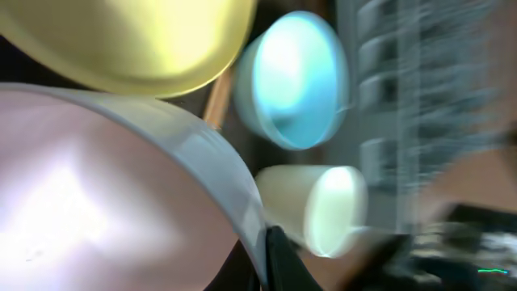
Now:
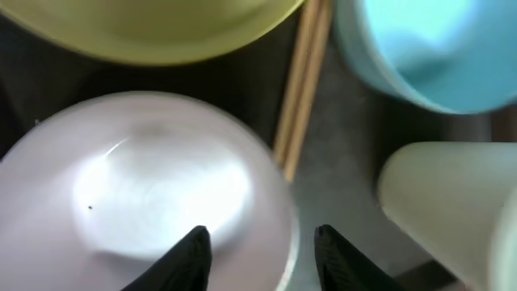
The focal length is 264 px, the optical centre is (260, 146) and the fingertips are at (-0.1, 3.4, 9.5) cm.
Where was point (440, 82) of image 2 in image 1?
[292, 130]
